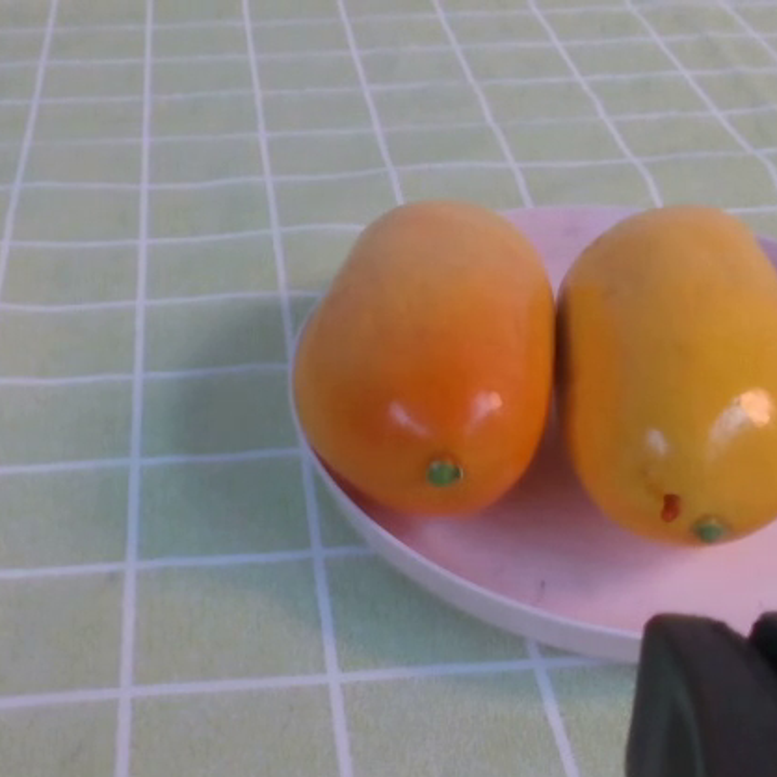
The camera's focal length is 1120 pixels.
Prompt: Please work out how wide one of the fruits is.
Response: About 6.5cm

